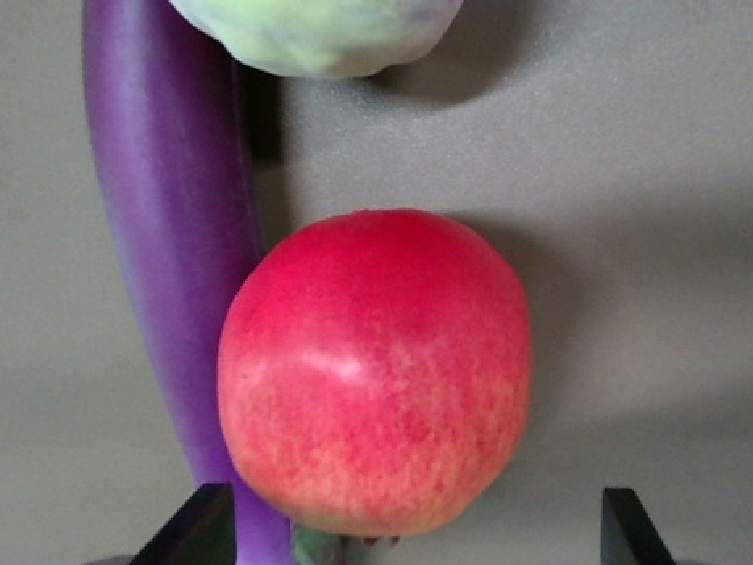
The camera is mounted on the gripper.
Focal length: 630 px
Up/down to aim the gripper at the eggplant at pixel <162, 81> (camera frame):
Up
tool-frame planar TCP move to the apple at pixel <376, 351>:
7 millimetres to the left / 49 millimetres up
